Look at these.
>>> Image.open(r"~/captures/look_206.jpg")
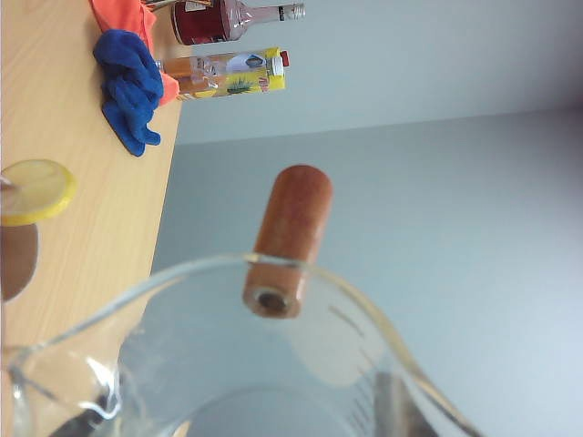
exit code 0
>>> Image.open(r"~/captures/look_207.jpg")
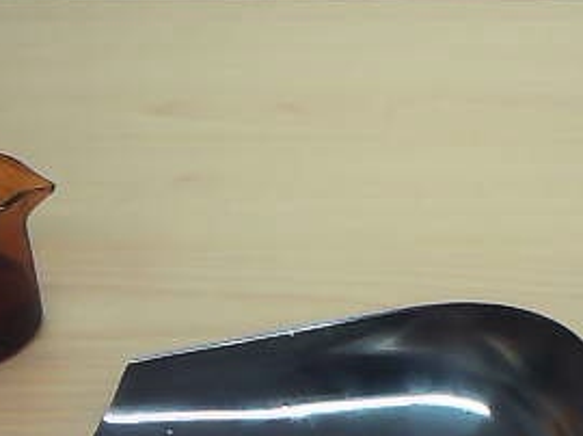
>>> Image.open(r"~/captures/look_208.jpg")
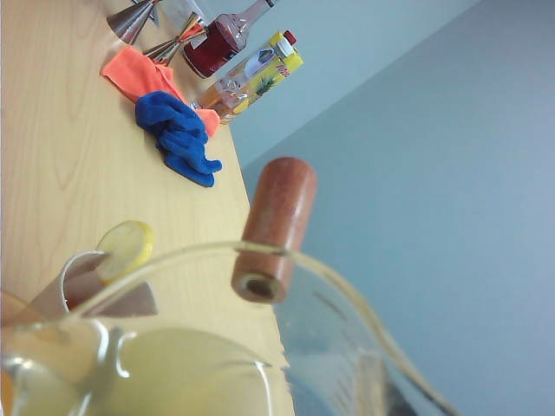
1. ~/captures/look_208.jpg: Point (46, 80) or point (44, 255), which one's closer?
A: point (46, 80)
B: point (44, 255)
B: point (44, 255)
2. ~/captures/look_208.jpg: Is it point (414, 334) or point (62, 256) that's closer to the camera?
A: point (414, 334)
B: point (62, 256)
B: point (62, 256)
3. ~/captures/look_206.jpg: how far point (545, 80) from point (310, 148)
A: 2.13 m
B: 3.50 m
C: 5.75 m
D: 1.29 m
D: 1.29 m
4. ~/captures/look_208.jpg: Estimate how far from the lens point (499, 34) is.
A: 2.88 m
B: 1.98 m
B: 1.98 m
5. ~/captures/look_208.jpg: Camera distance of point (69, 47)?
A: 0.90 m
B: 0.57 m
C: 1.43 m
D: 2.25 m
B: 0.57 m
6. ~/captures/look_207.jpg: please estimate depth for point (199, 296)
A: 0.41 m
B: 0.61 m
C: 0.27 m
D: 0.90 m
A: 0.41 m
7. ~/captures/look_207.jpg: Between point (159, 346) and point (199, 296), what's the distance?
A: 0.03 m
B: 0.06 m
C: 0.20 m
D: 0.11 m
A: 0.03 m
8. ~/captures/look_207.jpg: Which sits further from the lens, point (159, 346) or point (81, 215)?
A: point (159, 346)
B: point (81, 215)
B: point (81, 215)
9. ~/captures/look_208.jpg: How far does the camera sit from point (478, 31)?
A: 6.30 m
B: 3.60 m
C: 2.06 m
C: 2.06 m
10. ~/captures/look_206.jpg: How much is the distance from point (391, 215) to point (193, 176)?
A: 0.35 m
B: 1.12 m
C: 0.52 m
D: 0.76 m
B: 1.12 m
